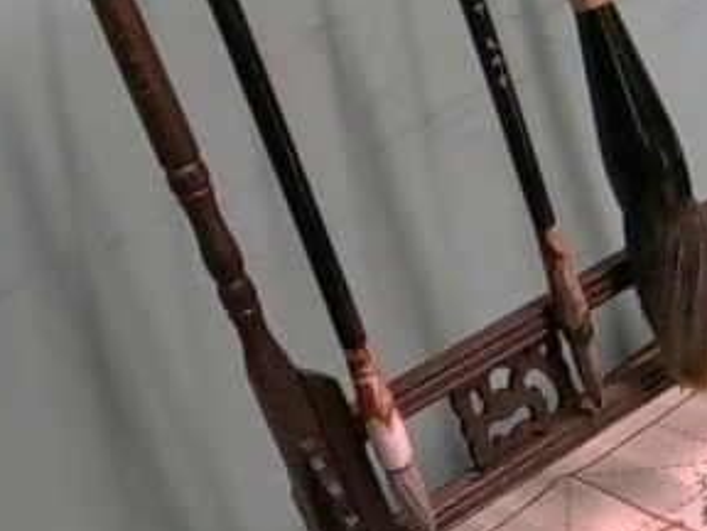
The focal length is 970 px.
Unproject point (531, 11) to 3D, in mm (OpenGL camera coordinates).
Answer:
(68, 99, -386)

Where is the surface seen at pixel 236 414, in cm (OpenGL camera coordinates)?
(-4.5, -5.6, -36.4)

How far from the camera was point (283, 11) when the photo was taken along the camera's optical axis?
0.351 meters

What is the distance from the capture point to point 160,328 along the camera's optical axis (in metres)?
0.352

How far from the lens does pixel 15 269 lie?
332mm

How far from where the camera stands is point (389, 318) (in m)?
0.371

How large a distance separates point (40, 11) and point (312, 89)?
0.103 m

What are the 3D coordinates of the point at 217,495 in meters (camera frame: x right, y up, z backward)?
(-0.052, -0.086, -0.362)

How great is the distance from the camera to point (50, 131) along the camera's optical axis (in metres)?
0.333

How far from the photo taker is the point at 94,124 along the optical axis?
33.8 centimetres

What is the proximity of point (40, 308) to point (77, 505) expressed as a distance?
0.073m

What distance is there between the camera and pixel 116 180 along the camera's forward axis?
34.2cm

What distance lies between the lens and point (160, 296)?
1.149 ft

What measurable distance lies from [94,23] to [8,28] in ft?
0.100

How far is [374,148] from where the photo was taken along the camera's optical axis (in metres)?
0.369
